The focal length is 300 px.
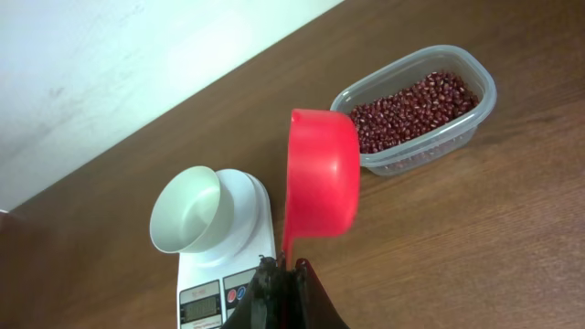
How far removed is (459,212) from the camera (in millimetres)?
307

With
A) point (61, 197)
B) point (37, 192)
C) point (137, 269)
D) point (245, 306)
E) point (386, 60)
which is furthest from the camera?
point (37, 192)

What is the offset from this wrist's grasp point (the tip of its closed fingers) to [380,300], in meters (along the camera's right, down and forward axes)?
(0.093, 0.105, 0.208)

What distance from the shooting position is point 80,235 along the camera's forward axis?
0.635 m

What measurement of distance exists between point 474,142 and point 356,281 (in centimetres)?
20.6

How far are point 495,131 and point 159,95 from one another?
2.147 ft

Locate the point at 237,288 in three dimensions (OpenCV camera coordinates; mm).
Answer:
(-65, 153, 365)

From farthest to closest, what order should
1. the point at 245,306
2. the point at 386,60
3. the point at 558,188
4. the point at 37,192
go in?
the point at 37,192
the point at 386,60
the point at 558,188
the point at 245,306

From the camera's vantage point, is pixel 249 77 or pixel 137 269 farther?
pixel 249 77

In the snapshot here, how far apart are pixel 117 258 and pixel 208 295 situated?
0.263m

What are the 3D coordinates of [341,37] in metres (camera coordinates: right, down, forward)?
(0.095, -0.234, 0.543)

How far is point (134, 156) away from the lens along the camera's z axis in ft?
2.255

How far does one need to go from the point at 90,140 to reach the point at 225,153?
0.448 meters

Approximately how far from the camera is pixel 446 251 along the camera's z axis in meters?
0.295

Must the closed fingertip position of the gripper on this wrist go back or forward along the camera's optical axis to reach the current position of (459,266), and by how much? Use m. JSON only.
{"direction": "forward", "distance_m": 0.189}

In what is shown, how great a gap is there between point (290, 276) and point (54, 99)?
78.8 centimetres

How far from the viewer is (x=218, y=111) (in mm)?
612

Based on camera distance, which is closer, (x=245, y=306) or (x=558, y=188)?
(x=245, y=306)

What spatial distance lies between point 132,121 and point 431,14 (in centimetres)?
68.0

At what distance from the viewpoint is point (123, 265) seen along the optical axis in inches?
20.42

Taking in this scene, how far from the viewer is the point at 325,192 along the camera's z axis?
89 mm

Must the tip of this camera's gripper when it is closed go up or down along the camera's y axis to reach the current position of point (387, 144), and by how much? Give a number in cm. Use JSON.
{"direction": "up", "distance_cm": 5.6}

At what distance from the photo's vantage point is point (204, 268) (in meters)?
0.399

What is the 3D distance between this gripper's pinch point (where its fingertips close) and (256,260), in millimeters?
290

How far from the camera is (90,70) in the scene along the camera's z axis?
615 mm

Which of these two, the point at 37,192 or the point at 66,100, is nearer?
the point at 66,100

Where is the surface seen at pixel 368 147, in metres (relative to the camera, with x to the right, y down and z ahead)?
(0.090, -0.019, 0.338)
